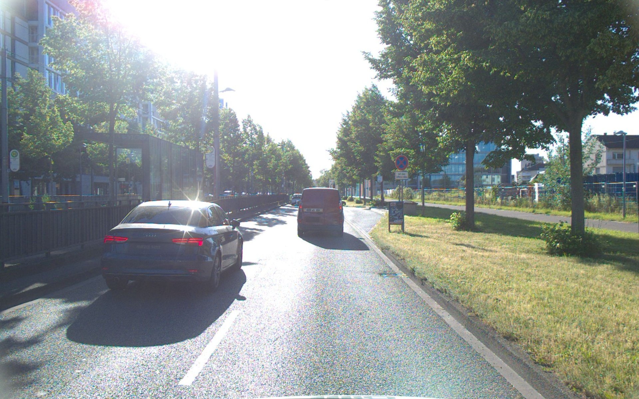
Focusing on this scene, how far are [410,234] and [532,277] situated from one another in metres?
10.1

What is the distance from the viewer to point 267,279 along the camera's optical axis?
1003 centimetres

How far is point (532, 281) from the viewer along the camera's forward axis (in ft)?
28.4

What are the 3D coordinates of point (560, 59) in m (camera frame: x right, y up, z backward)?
(5.43, 3.01, -12.35)

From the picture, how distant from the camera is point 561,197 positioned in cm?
3816

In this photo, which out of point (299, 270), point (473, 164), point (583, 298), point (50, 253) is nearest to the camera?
point (583, 298)

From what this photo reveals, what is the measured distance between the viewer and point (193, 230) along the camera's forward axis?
7747 millimetres

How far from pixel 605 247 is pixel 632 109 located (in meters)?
4.59

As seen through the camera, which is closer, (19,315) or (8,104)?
(19,315)

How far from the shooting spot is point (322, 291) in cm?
872

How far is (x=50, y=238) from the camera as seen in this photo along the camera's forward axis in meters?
9.69

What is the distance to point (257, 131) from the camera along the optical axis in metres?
43.6

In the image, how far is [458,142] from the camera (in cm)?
2411

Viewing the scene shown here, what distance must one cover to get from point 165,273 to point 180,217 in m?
0.97

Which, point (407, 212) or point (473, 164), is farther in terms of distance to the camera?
point (407, 212)

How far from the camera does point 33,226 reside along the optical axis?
30.2 feet

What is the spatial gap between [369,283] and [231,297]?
2.70m

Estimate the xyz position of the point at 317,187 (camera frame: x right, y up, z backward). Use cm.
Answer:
(-25, 31, -1947)

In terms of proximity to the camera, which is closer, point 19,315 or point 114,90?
point 19,315

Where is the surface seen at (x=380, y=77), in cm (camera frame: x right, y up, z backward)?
(264, 536, -2541)

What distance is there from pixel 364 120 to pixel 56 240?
43321mm

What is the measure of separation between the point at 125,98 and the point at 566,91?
1163 cm

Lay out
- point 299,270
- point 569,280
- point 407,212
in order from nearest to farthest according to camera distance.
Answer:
1. point 569,280
2. point 299,270
3. point 407,212
